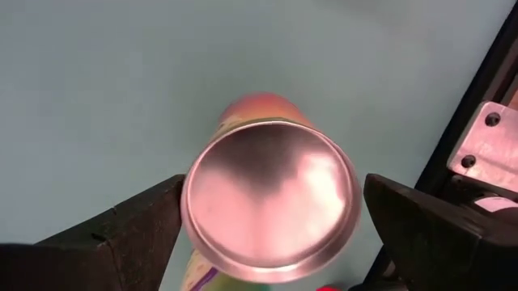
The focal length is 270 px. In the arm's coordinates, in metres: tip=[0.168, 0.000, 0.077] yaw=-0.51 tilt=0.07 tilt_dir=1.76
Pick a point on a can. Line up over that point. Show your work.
Can: at (270, 204)
Spot straight below the gripper: (283, 190)
Gap right in the picture ~ -0.005 m
Gap up in the picture ~ -0.005 m
Picture right, in the arm's axes = (cos(yaw), sin(yaw)) = (cos(-0.51), sin(-0.51)) = (0.873, -0.488)
Picture up, in the arm's axes = (-sin(yaw), cos(yaw)) = (0.488, 0.873)
Move = gap right * picture right + gap up * picture up = -0.005 * (0.873, -0.488) + (-0.005) * (0.488, 0.873) = (-0.007, -0.002) m
Target = tip + move = (0.168, 0.000) + (-0.007, -0.002) = (0.161, -0.002) m
Distance to move = sqrt((-0.007)**2 + (-0.002)**2) = 0.007 m
Lined up before the move (within 0.02 m)? 0.007 < 0.02, so yes
